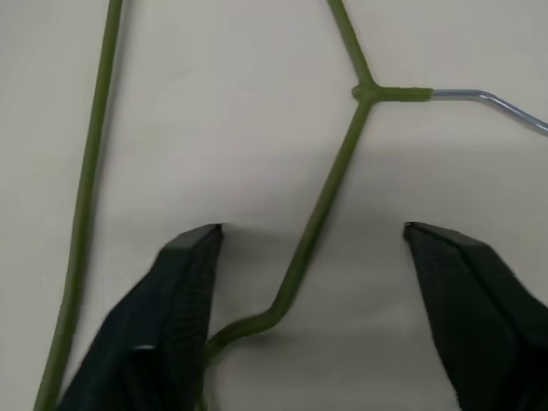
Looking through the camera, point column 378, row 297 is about 9.7 centimetres away.
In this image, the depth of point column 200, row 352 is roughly 7.5 centimetres.
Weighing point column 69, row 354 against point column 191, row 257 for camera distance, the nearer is point column 191, row 257.
